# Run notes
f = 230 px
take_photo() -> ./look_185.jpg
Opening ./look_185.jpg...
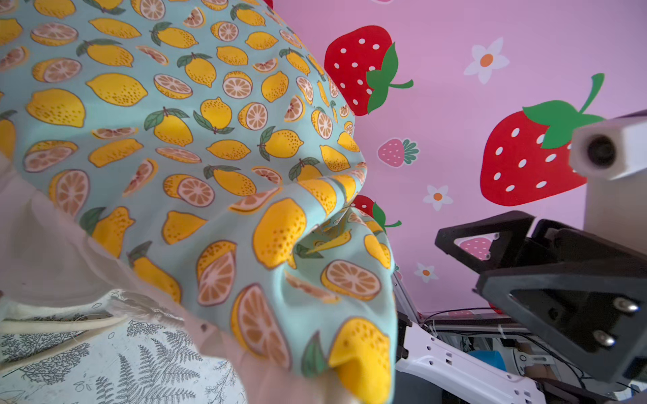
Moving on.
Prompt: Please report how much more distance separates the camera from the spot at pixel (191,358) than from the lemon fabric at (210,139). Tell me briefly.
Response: Approximately 14.4 centimeters.

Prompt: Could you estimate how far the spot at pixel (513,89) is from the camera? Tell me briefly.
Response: 39.5 centimeters.

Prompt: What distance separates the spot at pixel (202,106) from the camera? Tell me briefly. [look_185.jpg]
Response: 15.3 centimeters from the camera.

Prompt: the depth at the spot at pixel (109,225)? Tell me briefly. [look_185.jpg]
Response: Looks like 8.9 centimeters.

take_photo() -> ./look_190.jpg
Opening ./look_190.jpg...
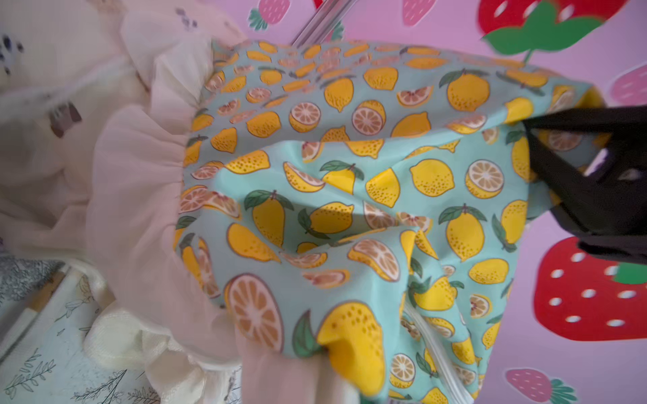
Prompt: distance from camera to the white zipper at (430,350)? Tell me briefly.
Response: Depth: 13.1 centimeters.

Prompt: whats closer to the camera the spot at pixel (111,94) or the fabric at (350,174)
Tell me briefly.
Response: The fabric at (350,174) is the nearer one.

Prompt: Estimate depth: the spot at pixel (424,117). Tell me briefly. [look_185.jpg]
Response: Approximately 48.5 centimeters.

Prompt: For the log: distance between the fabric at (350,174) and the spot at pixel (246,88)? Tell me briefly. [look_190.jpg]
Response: Straight line: 15.0 centimeters.

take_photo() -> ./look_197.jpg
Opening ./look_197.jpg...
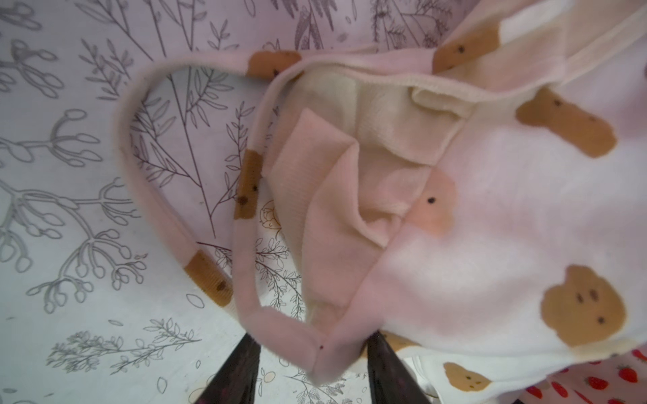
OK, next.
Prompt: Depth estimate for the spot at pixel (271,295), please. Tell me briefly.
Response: Roughly 13.4 centimeters from the viewpoint.

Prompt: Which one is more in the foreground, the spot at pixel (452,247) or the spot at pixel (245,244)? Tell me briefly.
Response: The spot at pixel (452,247) sits closer.

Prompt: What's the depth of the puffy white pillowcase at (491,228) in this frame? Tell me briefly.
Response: 8.3 centimeters or so.

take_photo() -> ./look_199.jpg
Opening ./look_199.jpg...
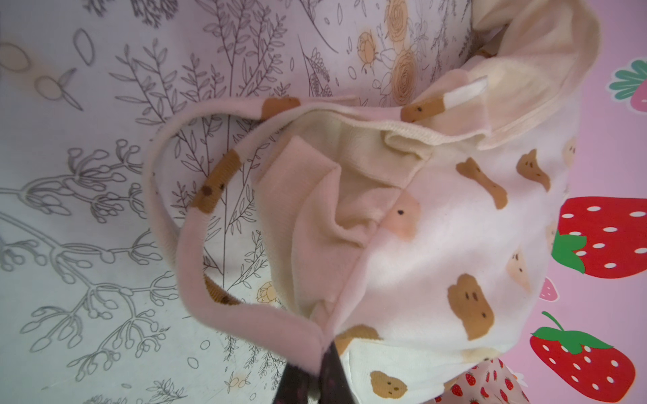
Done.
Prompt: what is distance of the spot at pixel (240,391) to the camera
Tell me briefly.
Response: It's about 17.0 centimeters away.

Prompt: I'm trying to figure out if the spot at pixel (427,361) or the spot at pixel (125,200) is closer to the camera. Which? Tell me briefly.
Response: The spot at pixel (125,200), I think.

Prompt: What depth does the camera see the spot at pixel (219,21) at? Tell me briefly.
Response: It's about 9.6 centimeters away.

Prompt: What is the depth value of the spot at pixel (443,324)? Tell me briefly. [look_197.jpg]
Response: The camera is 8.3 centimeters from the spot at pixel (443,324).

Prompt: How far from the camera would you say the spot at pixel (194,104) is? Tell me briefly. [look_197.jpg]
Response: 9.3 centimeters.

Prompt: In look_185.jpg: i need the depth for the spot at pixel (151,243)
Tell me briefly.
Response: About 8.5 centimeters from the camera.

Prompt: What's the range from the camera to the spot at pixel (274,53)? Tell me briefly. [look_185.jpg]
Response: It's 18.6 centimeters away.

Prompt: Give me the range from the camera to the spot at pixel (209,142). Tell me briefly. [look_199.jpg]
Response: It's roughly 10.8 centimeters from the lens.

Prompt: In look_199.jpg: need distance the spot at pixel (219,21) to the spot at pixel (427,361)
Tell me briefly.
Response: Close to 19.7 centimeters.

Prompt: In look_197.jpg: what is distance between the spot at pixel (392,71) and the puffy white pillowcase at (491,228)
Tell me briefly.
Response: About 7.2 centimeters.

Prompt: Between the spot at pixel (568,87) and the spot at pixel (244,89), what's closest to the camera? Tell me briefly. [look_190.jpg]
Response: That's the spot at pixel (568,87).

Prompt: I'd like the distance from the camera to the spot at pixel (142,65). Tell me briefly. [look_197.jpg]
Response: Maybe 8.2 centimeters.

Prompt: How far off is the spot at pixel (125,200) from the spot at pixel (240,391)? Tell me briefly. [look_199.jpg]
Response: Close to 15.5 centimeters.

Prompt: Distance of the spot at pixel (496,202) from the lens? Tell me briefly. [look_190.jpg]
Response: 13.0 centimeters or so.

